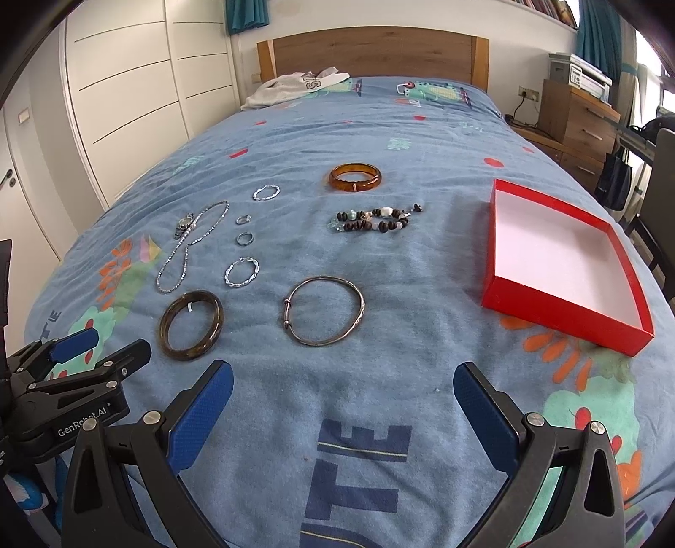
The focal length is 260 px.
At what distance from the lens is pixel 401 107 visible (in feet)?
2.660

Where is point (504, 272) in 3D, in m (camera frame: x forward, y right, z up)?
(0.224, 0.161, 0.015)

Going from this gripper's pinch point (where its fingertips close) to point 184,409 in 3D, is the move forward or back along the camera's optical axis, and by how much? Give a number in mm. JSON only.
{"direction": "back", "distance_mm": 62}

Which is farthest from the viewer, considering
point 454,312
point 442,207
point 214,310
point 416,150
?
point 416,150

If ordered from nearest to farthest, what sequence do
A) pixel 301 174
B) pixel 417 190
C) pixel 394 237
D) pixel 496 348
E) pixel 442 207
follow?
pixel 496 348 → pixel 394 237 → pixel 442 207 → pixel 417 190 → pixel 301 174

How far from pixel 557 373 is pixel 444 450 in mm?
115

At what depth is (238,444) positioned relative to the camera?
0.147 meters

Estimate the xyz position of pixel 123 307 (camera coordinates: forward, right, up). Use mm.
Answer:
(240, -277, -25)

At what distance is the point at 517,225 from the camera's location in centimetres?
27.5

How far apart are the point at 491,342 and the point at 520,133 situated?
5.294 ft

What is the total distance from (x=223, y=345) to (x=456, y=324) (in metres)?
0.193

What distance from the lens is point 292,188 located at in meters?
0.353

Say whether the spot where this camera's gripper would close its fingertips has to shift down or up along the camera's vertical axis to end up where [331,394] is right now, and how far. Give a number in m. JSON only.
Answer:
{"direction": "down", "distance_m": 0.038}

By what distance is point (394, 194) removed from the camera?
0.318 m

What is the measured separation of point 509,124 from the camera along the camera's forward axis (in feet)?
3.664

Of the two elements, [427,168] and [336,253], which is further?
[427,168]

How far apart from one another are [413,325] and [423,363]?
3.2cm

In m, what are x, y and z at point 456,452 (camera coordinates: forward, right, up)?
(0.131, 0.072, -0.106)

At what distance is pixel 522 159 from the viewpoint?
0.462 m

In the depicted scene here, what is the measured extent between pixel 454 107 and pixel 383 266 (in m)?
1.172

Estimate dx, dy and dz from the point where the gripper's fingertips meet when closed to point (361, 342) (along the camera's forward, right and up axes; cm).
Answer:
(6.2, 1.2, -0.5)

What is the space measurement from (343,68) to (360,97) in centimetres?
61.1

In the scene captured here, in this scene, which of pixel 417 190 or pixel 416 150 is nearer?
pixel 417 190

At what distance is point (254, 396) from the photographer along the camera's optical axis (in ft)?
0.556

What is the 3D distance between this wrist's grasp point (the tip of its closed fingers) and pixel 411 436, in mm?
75

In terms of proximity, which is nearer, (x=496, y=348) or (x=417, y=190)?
(x=496, y=348)

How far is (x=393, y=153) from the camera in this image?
17.01 inches
